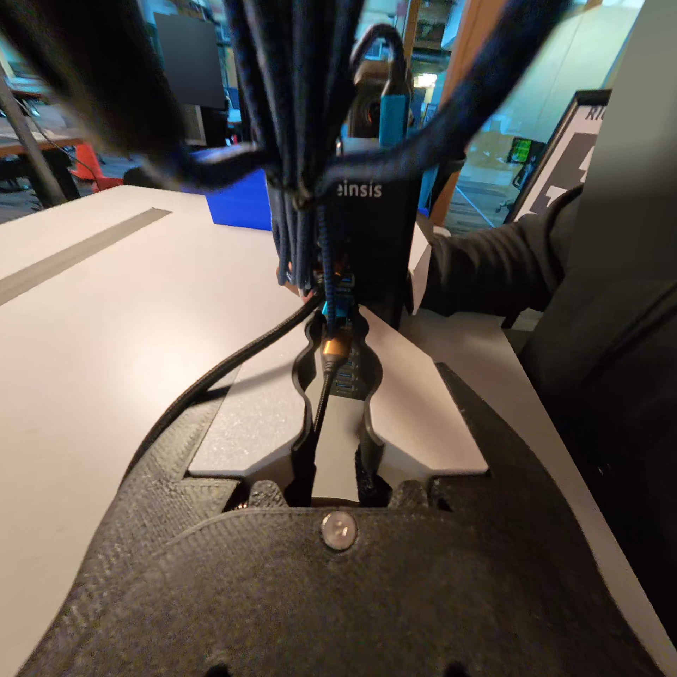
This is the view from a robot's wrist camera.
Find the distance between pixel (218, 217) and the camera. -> 531 millimeters
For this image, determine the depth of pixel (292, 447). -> 69 millimeters
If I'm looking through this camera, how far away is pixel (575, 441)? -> 247 millimeters
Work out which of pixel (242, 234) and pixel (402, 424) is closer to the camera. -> pixel (402, 424)
